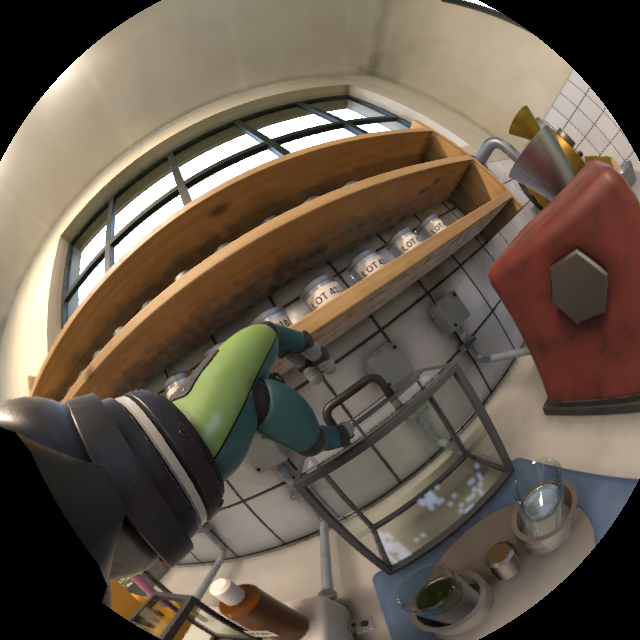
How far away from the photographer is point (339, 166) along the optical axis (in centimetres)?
40.7

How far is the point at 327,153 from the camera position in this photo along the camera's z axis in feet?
1.163

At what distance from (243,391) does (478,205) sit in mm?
728

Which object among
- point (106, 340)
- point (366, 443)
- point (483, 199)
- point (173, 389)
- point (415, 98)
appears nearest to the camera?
point (366, 443)

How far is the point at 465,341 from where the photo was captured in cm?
39.8

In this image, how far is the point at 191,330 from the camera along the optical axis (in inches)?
13.69

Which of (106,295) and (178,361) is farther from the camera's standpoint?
(178,361)

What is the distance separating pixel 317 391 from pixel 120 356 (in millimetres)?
367

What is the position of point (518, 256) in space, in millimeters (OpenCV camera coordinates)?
(227, -73, 164)

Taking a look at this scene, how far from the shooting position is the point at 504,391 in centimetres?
34.4

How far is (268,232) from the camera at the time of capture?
0.274m

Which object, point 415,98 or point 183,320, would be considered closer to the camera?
point 183,320

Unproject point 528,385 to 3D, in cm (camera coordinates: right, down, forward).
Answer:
(43.5, 13.7, 28.3)

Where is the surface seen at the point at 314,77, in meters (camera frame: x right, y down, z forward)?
(-0.049, -2.174, 1.033)

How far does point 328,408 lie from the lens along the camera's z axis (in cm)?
21.0

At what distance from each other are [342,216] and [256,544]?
0.722m

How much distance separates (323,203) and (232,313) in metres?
0.264

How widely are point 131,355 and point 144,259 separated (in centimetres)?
17.9

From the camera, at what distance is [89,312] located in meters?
0.264

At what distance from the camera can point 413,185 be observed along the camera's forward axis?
365mm

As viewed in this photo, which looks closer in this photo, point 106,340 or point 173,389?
point 173,389

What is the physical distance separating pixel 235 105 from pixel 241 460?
1.693 meters

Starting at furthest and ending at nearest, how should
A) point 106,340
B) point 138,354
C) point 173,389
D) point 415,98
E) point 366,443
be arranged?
point 415,98 > point 106,340 > point 138,354 > point 173,389 > point 366,443
